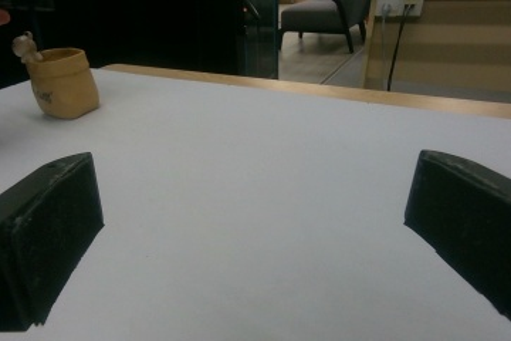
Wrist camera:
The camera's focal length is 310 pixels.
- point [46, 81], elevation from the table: 55 mm
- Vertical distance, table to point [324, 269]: 0 mm
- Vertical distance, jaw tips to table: 85 mm
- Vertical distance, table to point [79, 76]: 53 mm
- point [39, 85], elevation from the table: 49 mm
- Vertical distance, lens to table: 155 mm
